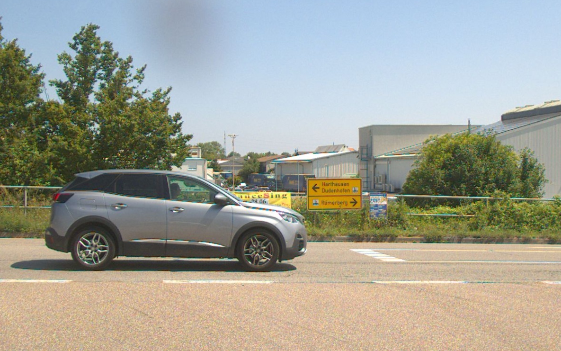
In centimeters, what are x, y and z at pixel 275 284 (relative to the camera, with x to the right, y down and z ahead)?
(-7, 152, 1119)

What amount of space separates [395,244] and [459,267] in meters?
6.71

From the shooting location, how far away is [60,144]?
25376 mm

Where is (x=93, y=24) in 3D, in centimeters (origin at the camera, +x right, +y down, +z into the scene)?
(-655, -502, 2714)

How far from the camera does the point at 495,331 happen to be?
7.73 m

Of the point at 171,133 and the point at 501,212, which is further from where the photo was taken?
the point at 171,133

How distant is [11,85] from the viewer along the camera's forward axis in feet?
90.3

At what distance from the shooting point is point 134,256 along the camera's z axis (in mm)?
12605

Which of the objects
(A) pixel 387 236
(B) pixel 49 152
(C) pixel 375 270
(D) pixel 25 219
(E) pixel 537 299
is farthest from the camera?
(B) pixel 49 152

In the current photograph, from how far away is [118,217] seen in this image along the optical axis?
1254 centimetres

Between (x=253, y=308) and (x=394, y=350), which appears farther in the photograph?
(x=253, y=308)

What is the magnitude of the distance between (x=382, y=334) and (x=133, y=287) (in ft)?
14.1

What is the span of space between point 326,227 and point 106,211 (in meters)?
10.9

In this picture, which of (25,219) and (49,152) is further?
(49,152)

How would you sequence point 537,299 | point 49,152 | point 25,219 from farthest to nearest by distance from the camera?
1. point 49,152
2. point 25,219
3. point 537,299

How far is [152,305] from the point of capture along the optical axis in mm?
9116

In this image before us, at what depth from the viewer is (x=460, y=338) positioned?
740 centimetres

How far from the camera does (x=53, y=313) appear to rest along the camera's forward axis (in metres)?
8.42

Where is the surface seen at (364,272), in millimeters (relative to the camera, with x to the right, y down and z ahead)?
(1430, 1564, 12874)

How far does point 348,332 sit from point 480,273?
20.4 feet

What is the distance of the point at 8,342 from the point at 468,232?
58.1 feet

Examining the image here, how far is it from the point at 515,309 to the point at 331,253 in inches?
314

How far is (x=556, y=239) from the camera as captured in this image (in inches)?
903
